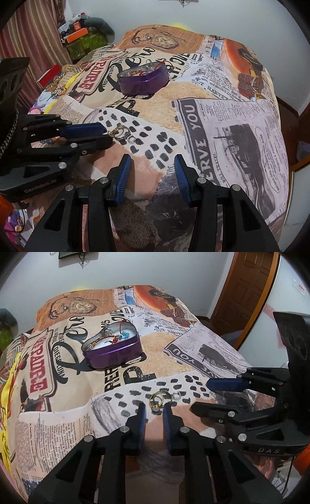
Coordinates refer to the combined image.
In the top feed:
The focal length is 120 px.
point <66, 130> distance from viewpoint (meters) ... 0.12
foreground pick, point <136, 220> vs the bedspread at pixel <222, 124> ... point <136, 220>
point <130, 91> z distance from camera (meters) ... 0.20
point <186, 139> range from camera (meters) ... 0.14
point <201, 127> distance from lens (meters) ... 0.15
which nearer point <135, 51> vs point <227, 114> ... point <227, 114>
